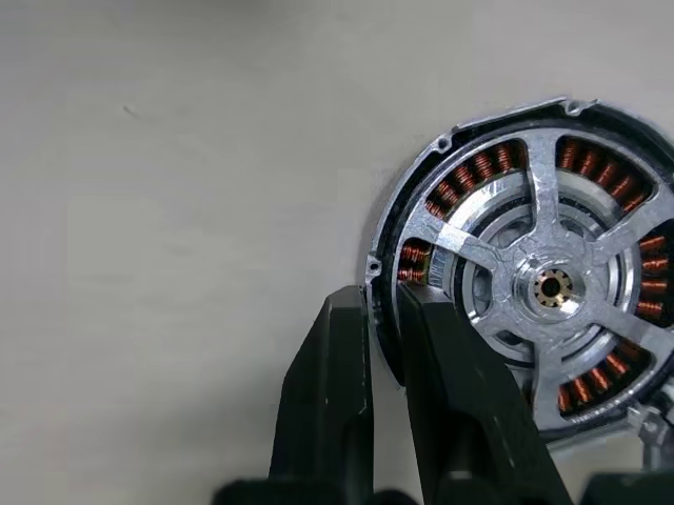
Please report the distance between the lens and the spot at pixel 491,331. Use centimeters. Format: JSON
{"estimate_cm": 11.4}

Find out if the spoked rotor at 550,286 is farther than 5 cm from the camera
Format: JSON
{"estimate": true}

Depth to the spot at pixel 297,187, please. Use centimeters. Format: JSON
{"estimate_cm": 12.6}

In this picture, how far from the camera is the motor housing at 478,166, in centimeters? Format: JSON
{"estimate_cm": 11.6}

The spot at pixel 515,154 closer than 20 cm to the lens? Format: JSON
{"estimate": true}

